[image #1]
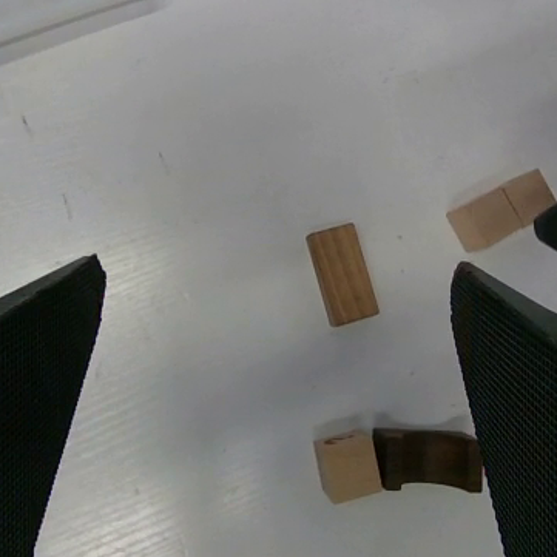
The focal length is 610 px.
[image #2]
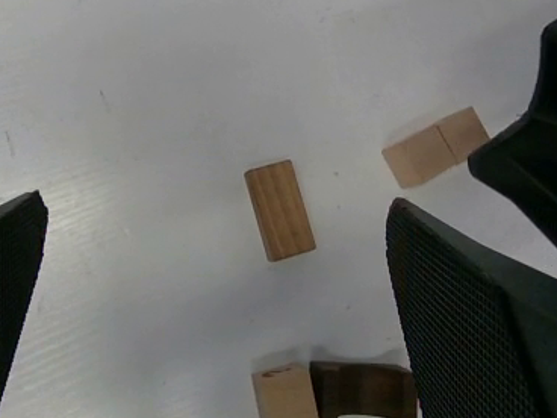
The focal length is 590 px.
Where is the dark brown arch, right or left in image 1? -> right
